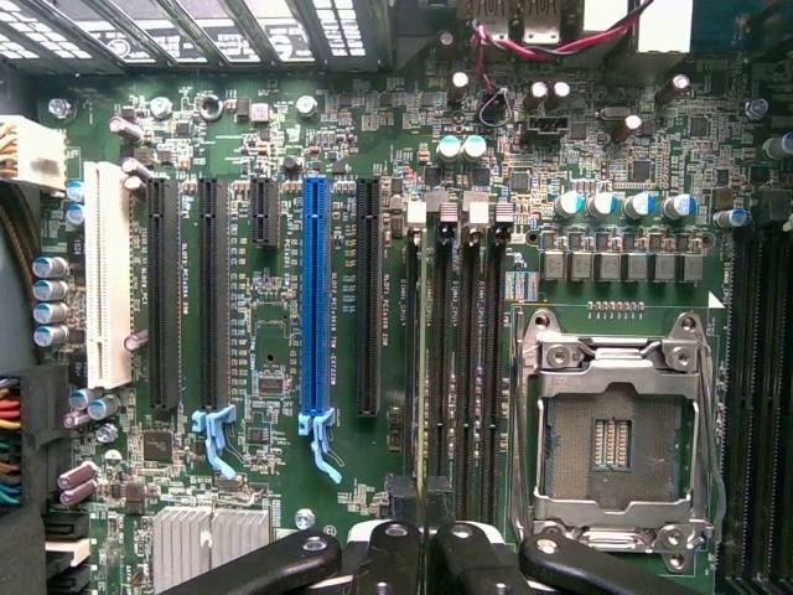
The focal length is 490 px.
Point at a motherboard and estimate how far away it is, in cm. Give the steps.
Location: (356, 298)
Edge pixels: (43, 327), (727, 324)
Apparent span = √((727 − 43)² + (327 − 324)²) = 684 px
True span ≈ 27.4 cm
Depth = focal length × true span ÷ apparent span = 490 × 27.4 ÷ 684 = 19.6 cm
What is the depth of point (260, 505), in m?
0.202
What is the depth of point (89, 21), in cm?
16.5
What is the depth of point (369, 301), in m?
0.191
